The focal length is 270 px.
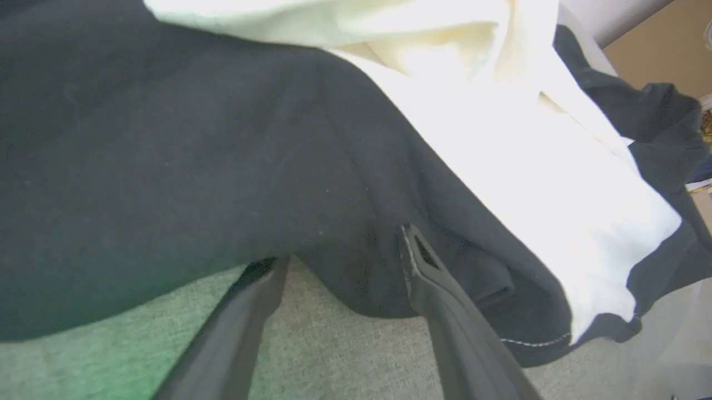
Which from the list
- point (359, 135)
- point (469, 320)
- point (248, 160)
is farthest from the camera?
point (359, 135)

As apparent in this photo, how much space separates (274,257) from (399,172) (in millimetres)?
59

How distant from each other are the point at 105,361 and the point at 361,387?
0.08m

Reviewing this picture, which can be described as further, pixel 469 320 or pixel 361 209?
pixel 361 209

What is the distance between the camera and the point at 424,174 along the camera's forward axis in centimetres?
11.4

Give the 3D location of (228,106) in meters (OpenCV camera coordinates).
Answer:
(-0.039, -0.028, 0.087)

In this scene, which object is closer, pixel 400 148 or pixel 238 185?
pixel 238 185

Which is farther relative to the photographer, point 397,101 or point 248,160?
point 397,101

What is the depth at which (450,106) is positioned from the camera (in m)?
0.13

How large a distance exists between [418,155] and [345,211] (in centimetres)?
4.1

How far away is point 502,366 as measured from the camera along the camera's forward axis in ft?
0.18

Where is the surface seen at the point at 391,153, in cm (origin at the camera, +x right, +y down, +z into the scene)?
(1.6, -1.7, 11.3)

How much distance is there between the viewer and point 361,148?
0.11 m

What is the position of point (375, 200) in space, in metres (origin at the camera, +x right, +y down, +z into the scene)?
(0.009, 0.002, 0.106)

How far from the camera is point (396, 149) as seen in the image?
4.50 inches

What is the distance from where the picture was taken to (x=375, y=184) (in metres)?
0.11

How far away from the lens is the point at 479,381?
0.05 metres

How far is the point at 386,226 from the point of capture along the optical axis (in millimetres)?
104

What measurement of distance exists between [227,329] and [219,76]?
7.5 cm

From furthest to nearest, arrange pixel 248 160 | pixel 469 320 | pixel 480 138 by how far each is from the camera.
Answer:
pixel 480 138 > pixel 248 160 > pixel 469 320

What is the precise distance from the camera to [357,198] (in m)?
0.10

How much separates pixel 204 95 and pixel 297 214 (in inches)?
1.87

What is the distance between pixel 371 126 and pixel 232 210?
0.205ft
